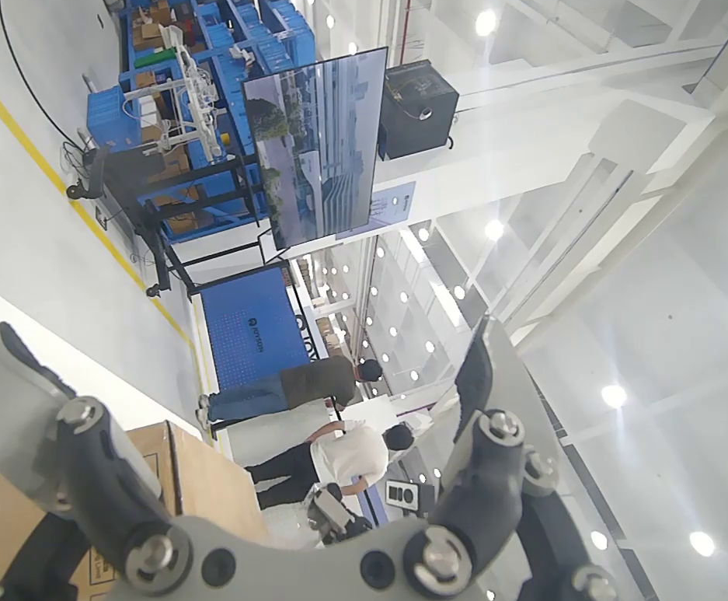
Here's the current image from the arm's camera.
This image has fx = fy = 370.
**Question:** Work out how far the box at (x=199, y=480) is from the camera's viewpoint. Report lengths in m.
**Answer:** 0.27 m

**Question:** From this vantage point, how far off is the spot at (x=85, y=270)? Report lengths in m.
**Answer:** 1.66 m

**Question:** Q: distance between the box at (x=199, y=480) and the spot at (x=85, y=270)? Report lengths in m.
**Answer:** 1.90 m

